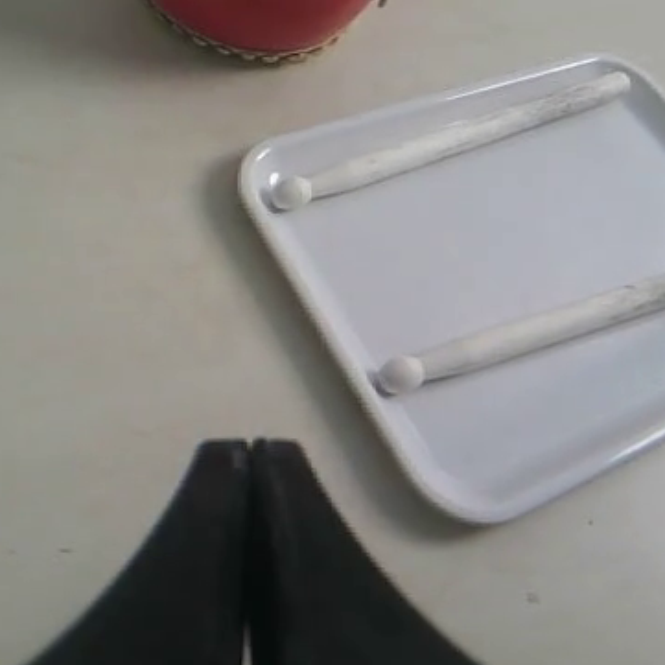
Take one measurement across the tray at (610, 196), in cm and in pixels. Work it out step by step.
Physical size: about 20.0 cm
Opposite edges: (455, 90), (649, 446)
Apparent size = sqrt((649 - 455)^2 + (446 - 90)^2) = 405 px
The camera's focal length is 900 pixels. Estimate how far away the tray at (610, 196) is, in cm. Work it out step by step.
Distance from the camera = focal length * physical size / apparent size = 900 * 20.0 / 405 = 44.4 cm
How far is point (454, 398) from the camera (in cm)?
37.7
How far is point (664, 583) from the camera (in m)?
0.353
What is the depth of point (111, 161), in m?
0.409
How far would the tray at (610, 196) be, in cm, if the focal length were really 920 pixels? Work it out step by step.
Distance from the camera = focal length * physical size / apparent size = 920 * 20.0 / 405 = 45.4 cm
